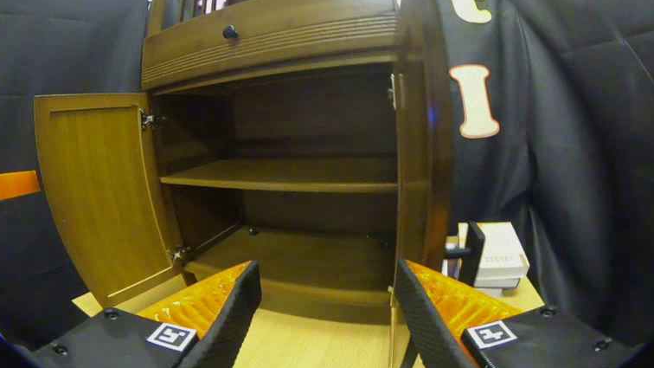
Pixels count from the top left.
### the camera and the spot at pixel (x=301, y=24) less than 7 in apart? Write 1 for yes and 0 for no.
0

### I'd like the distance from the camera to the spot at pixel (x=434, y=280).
About 11.7 cm from the camera.

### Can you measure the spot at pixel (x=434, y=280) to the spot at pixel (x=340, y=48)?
Just about 36.1 cm.

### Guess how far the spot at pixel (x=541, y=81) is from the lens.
Estimated at 75.7 cm.

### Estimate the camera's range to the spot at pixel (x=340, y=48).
Maybe 35.3 cm.

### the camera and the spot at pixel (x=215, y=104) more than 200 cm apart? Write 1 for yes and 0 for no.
0

